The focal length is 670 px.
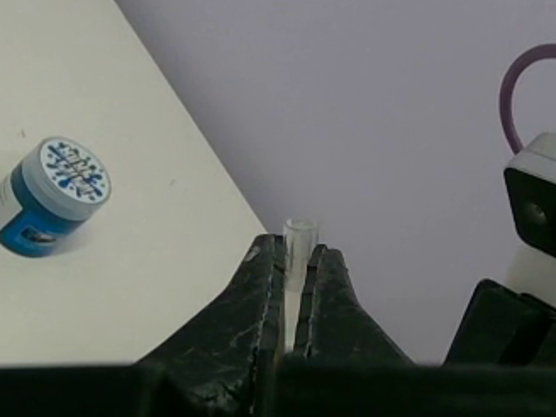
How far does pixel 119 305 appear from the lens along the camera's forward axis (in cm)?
55.5

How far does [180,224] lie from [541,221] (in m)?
0.502

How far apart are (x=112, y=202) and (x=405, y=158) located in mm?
345

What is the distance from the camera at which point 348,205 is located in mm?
821

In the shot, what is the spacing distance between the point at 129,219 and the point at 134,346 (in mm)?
139

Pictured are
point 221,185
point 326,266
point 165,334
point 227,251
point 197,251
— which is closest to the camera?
point 326,266

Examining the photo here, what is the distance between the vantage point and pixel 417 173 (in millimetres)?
780

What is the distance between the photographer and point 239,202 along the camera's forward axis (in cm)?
81.9

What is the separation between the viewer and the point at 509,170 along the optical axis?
9.00 inches

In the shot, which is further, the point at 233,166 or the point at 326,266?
the point at 233,166

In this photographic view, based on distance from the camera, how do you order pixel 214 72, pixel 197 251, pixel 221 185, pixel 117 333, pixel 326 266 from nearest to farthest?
pixel 326 266, pixel 117 333, pixel 197 251, pixel 221 185, pixel 214 72

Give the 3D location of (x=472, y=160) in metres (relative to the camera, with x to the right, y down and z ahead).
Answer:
(0.223, -0.056, 0.752)

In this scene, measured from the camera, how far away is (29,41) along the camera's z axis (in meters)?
0.688

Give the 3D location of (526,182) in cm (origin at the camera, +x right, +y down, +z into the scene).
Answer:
(8.7, -0.9, 22.7)

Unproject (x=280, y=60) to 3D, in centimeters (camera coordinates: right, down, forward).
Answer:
(0.4, -18.7, 83.8)

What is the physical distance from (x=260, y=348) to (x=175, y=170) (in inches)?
26.40

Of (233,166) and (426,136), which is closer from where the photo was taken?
(426,136)

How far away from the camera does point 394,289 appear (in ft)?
2.650

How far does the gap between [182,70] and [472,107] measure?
0.389 m

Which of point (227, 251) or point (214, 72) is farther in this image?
point (214, 72)

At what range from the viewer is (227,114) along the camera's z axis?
34.53 inches

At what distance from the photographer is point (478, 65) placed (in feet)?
2.415

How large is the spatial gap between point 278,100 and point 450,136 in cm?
22.2
